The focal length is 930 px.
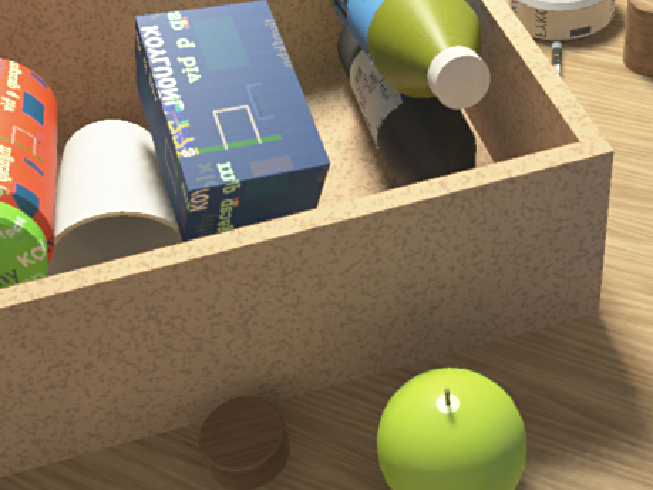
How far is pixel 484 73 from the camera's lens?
47.7 cm

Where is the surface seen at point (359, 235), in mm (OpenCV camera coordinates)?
(16, -4, 442)

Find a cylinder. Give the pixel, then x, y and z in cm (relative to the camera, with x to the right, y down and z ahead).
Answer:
(245, 443), at (-4.0, 9.9, 47.4)

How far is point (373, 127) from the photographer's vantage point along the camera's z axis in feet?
1.984

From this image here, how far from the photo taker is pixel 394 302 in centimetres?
48.1

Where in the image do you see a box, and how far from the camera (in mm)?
(226, 118), 495 mm

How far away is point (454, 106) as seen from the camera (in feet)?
1.584

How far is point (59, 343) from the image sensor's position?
1.469 feet

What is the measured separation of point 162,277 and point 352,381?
0.137 meters

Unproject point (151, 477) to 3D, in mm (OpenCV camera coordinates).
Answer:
(-90, 120, 493)

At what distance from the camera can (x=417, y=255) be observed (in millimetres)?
460

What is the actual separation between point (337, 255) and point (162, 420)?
139 millimetres

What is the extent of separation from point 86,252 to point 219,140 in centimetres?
14.6

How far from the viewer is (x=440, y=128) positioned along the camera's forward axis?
564 millimetres

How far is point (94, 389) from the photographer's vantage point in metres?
0.475

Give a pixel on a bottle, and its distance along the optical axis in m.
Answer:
(409,23), 0.499 m
